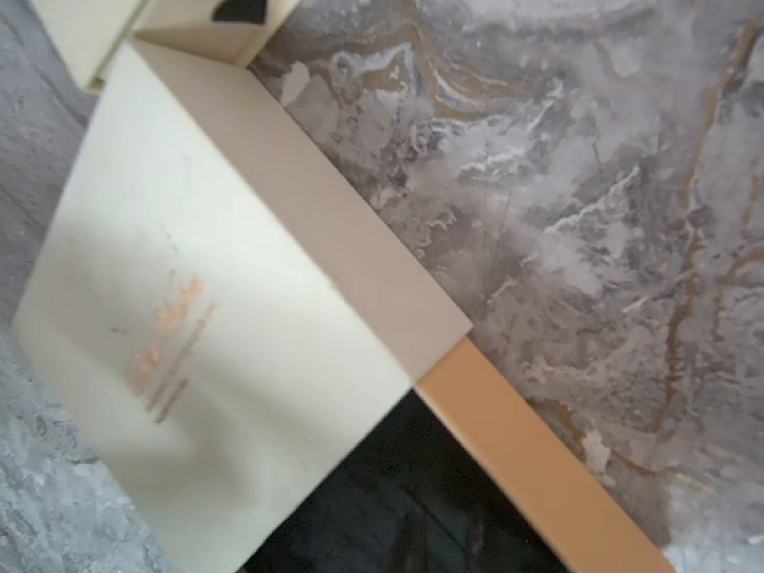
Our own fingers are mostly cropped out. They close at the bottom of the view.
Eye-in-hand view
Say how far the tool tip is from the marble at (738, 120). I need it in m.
0.097 m
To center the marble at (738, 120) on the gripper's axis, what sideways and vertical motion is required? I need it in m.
0.055 m to the right, 0.073 m up
